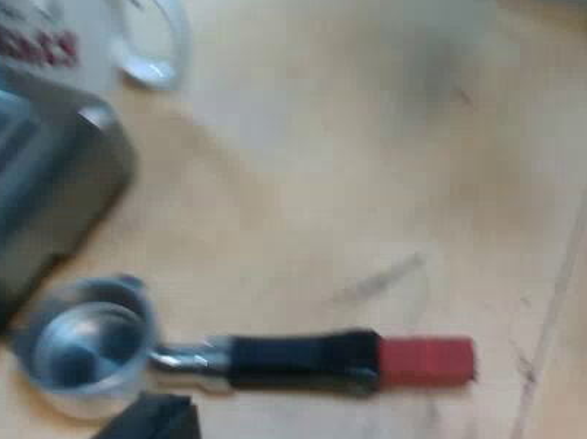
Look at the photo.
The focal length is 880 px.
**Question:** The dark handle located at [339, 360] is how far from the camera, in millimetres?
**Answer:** The camera sees the dark handle located at [339, 360] at a depth of 415 millimetres.

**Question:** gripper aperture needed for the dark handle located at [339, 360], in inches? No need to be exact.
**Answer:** To grasp the dark handle located at [339, 360], the gripper must open about 1 inch.

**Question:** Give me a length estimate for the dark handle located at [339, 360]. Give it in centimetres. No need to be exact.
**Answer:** Based on the photo, the length of the dark handle located at [339, 360] is estimated at 7 centimetres.

